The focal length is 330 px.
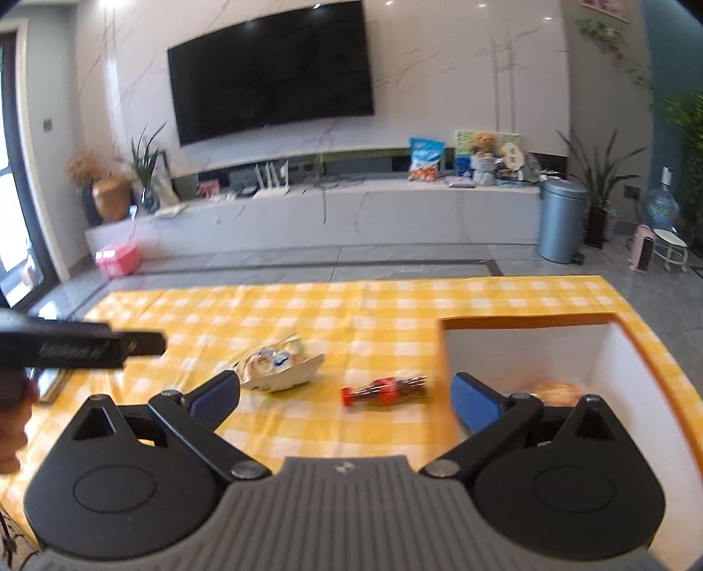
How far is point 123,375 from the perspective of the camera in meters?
0.414

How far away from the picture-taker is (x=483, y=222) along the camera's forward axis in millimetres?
1563

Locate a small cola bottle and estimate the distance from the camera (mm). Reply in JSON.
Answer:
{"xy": [385, 391], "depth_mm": 338}

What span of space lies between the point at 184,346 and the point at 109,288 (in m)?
1.750

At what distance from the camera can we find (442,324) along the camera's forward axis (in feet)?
0.956

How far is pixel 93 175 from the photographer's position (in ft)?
5.959

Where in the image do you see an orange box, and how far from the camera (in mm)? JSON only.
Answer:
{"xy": [527, 347], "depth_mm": 295}

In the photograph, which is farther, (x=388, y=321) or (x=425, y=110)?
(x=425, y=110)

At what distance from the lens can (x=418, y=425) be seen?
0.318 metres

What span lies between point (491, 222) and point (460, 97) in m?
0.708

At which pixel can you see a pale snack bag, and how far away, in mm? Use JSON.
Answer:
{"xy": [279, 367], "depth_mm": 359}

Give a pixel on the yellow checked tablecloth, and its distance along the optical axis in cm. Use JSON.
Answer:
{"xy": [360, 312], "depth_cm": 50.7}

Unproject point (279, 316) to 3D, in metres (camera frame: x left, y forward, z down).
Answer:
(0.110, 0.520, 0.031)

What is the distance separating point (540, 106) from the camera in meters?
1.388

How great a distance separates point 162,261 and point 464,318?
2097mm

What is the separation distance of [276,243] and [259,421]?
5.033 feet

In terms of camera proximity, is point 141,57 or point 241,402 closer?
point 241,402

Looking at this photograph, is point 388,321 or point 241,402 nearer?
point 241,402

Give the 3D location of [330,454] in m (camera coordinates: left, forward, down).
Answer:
(0.018, 0.299, 0.157)

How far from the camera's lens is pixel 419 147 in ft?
5.321

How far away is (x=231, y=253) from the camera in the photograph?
1.842m

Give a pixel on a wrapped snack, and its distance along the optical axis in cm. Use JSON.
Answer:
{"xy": [556, 392], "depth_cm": 24.9}
